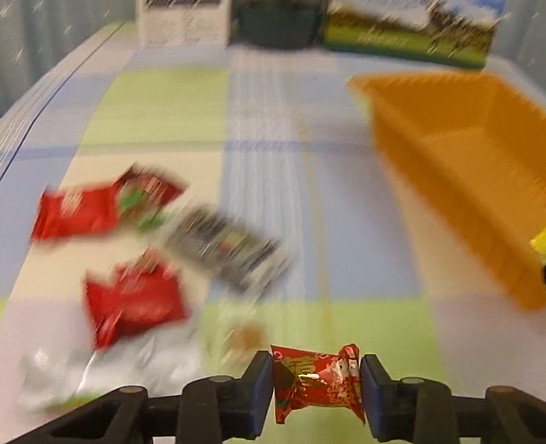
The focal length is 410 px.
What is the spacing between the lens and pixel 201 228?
27.2 cm

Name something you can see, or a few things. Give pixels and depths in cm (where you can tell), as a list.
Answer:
- small red foil candy [316, 388]: 13.7 cm
- orange tray [450, 163]
- silver pouch [110, 369]: 19.2 cm
- dark clear packet [225, 248]
- milk carton case [415, 9]: 52.6 cm
- small brown cube [245, 338]: 23.4 cm

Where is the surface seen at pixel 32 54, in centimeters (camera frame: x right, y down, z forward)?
(-54.2, -38.2, 74.3)

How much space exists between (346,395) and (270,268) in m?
0.129

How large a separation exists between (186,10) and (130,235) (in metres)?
0.386

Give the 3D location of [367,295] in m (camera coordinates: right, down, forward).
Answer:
(0.063, 0.048, 0.264)

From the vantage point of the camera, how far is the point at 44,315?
0.778 ft

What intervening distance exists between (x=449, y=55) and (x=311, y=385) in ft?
1.988

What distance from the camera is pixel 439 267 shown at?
28.5cm

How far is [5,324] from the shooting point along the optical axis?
9.01 inches

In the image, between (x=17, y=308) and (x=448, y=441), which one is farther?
(x=17, y=308)

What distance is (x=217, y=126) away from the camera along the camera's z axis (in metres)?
0.403

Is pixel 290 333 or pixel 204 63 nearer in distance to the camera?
pixel 290 333

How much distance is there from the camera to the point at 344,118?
429mm

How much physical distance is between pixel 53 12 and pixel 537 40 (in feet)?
3.448

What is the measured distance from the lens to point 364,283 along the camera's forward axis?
0.271 m

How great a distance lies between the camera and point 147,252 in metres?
0.266

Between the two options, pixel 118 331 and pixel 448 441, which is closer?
pixel 448 441
